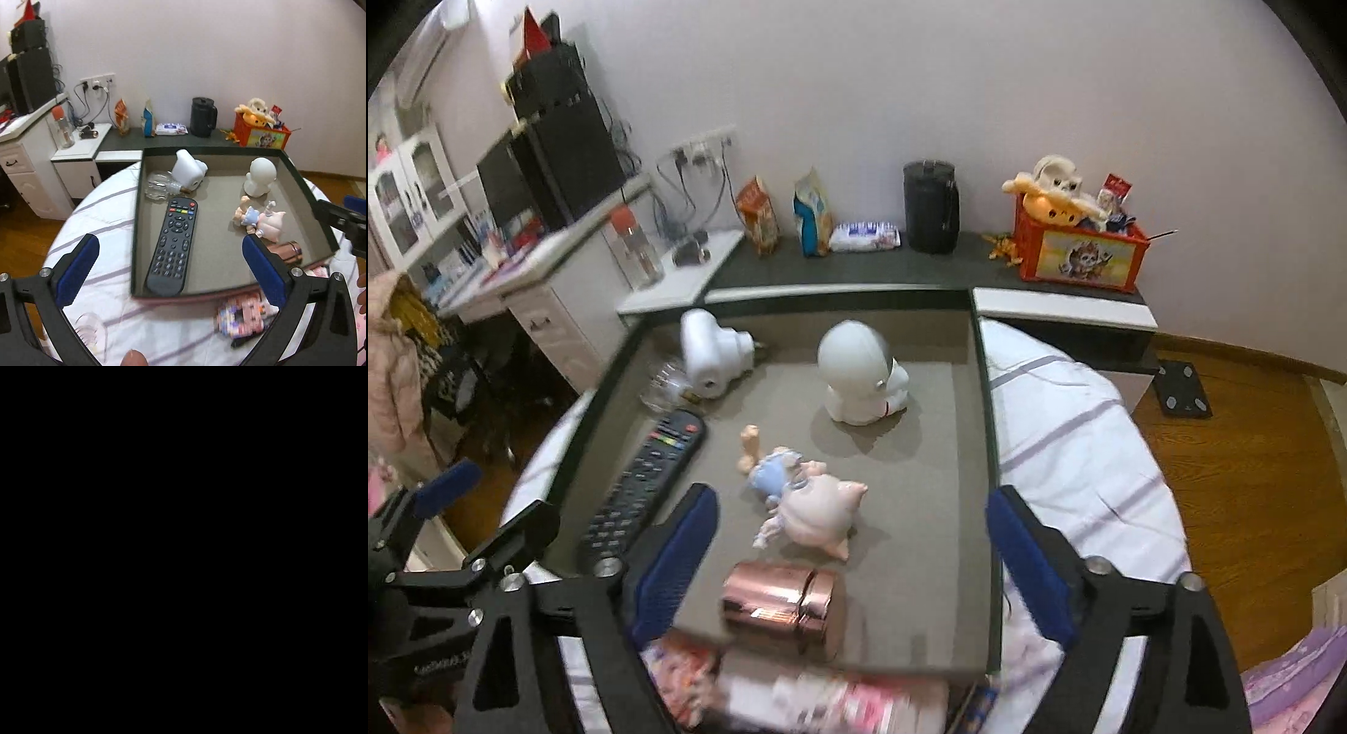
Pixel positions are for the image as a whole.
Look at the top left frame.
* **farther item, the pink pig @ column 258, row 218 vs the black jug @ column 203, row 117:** The black jug
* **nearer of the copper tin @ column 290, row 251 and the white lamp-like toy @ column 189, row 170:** The copper tin
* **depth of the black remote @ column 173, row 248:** 8.1 inches
